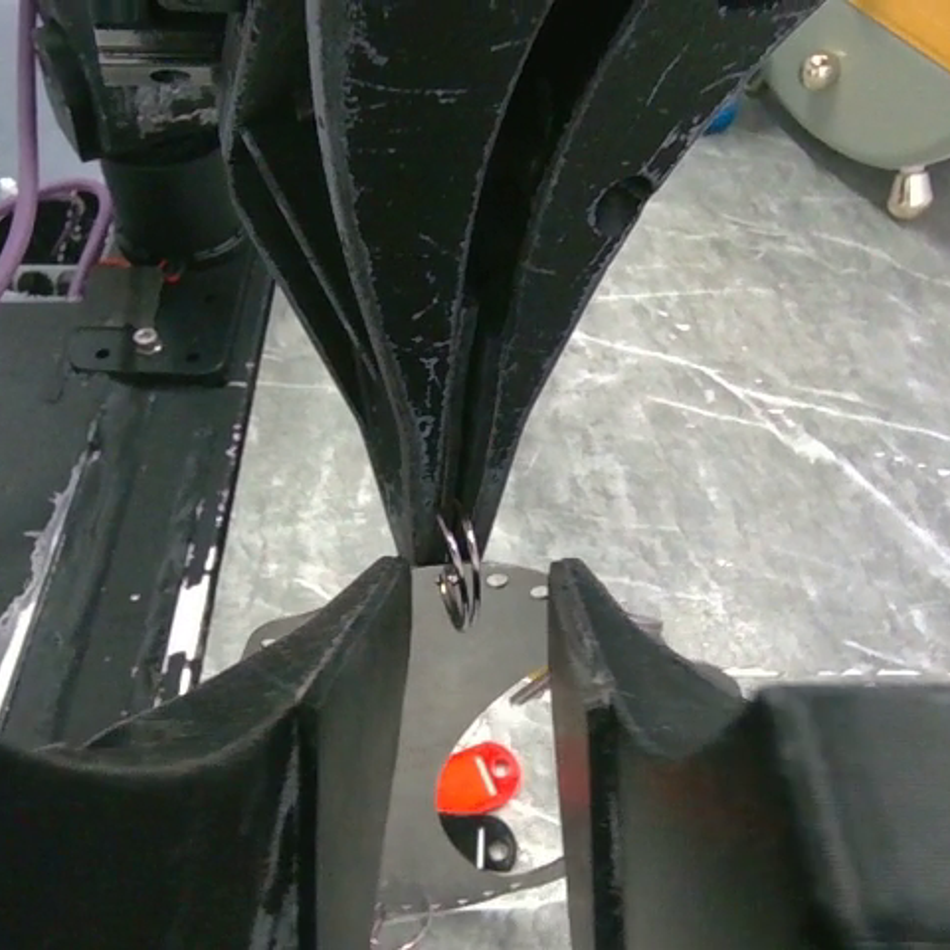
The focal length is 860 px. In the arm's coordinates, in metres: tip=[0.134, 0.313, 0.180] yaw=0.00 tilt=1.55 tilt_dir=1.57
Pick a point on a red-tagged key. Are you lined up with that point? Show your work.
Red-tagged key: pixel (481, 770)
Where the gripper would land, going straight down: (479, 578)
Gap right in the picture ~ 0.009 m
Gap up in the picture ~ 0.023 m (as if seen from straight overhead; perspective puts the point's pixel below the landing spot)
Picture right, in the arm's axes = (cos(yaw), sin(yaw)) = (cos(0.00), sin(0.00)) = (1.000, 0.000)
Picture up, in the arm's axes = (-sin(yaw), cos(yaw)) = (0.000, 1.000)
Move = gap right * picture right + gap up * picture up = 0.009 * (1.000, 0.000) + 0.023 * (0.000, 1.000) = (0.009, 0.023) m
Target = tip + move = (0.134, 0.313) + (0.009, 0.023) = (0.143, 0.336) m
Length of the move = sqrt(0.009**2 + 0.023**2) = 0.025 m
Lined up (within 0.02 m)? 0.025 >= 0.02, so no
